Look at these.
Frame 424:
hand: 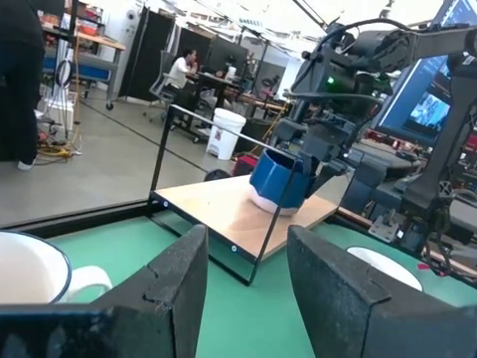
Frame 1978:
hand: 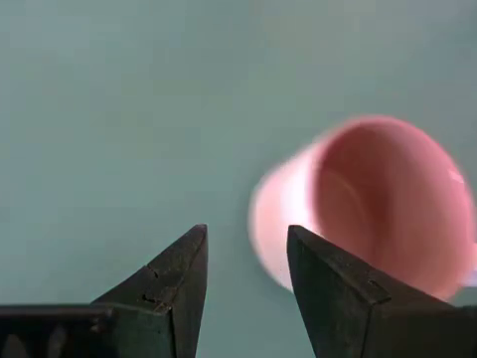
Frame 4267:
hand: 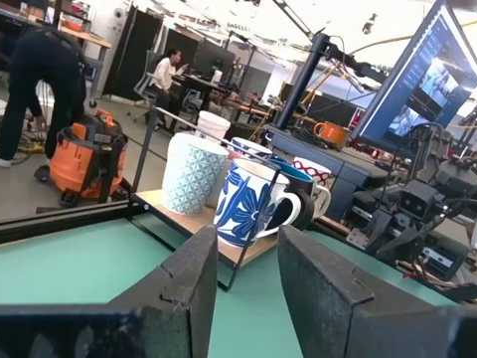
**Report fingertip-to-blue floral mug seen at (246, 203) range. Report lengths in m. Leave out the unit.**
0.297

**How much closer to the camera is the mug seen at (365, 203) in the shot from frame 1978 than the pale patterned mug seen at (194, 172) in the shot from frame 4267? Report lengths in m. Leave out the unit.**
0.204

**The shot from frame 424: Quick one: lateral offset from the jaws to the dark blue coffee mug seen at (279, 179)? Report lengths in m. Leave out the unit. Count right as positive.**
+0.089

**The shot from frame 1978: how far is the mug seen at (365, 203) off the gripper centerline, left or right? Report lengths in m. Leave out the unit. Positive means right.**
+0.097

